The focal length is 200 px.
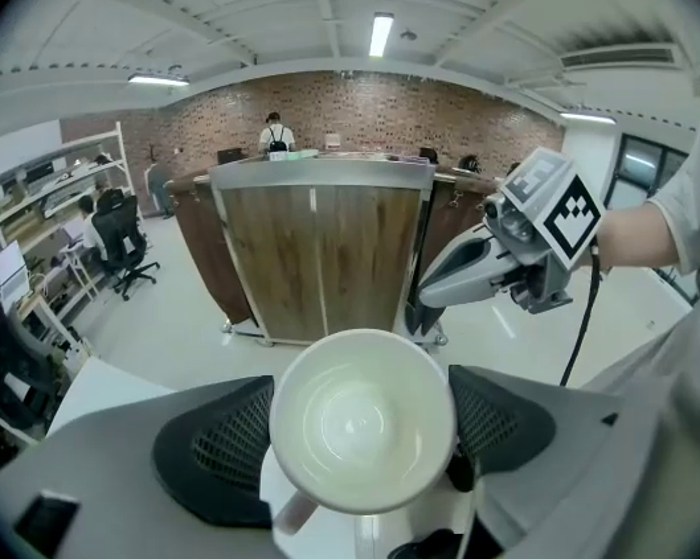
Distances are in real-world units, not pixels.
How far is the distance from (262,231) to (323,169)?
0.319m

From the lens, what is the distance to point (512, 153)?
297.6cm

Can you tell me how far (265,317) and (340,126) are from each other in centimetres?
350.3

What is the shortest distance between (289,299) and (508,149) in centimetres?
490.6

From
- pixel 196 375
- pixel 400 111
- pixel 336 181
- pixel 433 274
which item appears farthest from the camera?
pixel 400 111

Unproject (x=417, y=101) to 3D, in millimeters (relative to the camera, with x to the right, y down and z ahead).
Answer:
(1138, -3118, 2647)

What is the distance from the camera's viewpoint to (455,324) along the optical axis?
4.149 ft

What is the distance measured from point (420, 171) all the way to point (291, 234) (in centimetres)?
47.7

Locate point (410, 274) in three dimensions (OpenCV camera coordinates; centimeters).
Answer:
(24.4, -2.1, 77.9)

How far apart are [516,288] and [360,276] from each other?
2.110 feet

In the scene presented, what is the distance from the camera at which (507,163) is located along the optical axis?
3109 mm

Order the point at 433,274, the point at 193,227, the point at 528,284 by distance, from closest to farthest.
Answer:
the point at 528,284 → the point at 433,274 → the point at 193,227

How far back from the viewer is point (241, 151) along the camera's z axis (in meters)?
3.134

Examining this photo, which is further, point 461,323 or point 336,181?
point 461,323

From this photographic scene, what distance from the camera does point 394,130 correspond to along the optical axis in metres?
2.981

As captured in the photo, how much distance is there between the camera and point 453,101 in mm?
2568

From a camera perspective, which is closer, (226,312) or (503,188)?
(503,188)

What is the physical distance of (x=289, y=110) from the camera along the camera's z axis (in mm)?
2784

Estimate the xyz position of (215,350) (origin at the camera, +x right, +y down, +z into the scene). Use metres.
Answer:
(-0.922, 0.489, 1.193)

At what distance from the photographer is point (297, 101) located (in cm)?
269.6

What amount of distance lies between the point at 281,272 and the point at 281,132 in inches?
109.59

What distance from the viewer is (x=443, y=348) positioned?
3.726 ft

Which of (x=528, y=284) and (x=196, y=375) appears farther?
(x=196, y=375)
